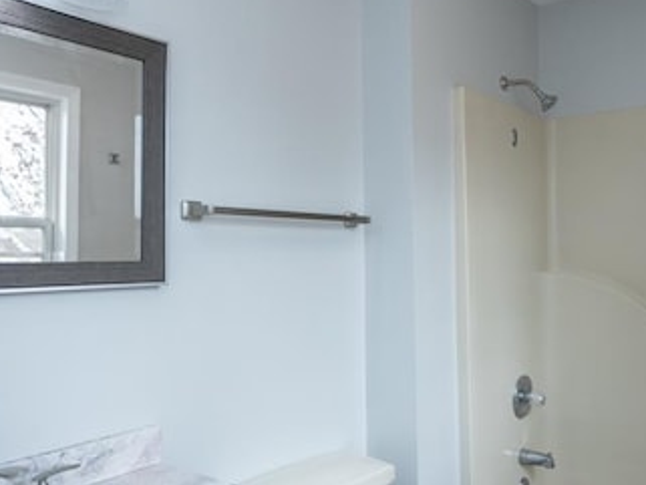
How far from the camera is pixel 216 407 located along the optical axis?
1.75 meters

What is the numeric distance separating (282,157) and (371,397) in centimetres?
86

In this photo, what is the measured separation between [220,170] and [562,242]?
5.57 ft

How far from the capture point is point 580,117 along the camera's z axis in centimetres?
270

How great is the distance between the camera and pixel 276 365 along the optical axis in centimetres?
190

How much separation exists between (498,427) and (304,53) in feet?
5.05

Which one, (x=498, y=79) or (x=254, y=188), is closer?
(x=254, y=188)

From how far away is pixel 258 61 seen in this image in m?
1.88

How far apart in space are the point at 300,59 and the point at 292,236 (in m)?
0.55

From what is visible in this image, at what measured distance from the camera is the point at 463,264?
2.24m

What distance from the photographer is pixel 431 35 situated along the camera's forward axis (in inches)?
85.2

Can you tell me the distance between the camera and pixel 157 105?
1620 mm

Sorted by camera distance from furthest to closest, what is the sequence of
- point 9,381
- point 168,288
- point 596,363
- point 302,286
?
1. point 596,363
2. point 302,286
3. point 168,288
4. point 9,381

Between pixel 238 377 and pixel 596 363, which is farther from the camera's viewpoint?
pixel 596 363

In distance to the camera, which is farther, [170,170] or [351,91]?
[351,91]

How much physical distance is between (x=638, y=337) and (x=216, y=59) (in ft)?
6.30

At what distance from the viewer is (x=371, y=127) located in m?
2.18

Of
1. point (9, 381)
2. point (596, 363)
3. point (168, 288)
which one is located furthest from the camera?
point (596, 363)

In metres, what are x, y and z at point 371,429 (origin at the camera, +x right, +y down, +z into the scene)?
(0.17, 0.64, 2.15)

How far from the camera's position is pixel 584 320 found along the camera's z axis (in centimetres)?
257

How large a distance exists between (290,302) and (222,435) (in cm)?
42

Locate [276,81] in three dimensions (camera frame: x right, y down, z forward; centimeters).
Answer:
(-13, -48, 192)

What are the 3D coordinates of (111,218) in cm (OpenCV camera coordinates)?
(-47, -6, 154)
